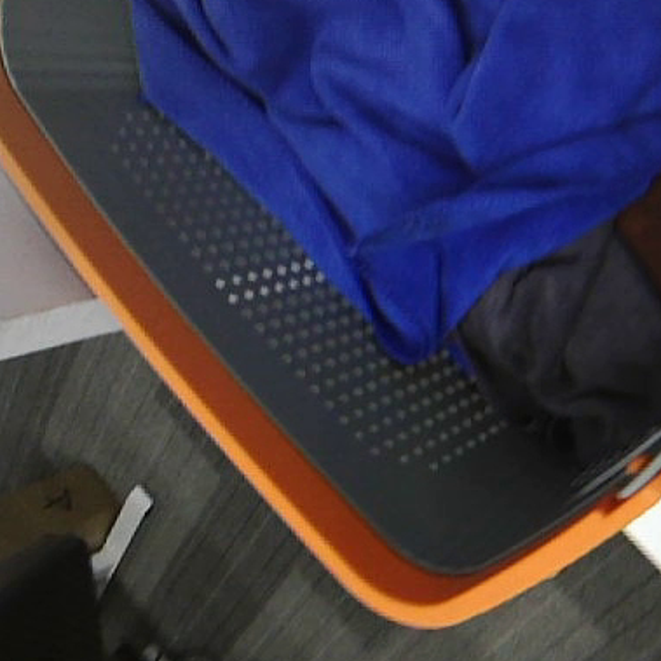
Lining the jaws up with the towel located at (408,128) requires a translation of 1.0 centimetres to the left and 3.4 centimetres up.
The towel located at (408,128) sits 41.1 centimetres from the camera.
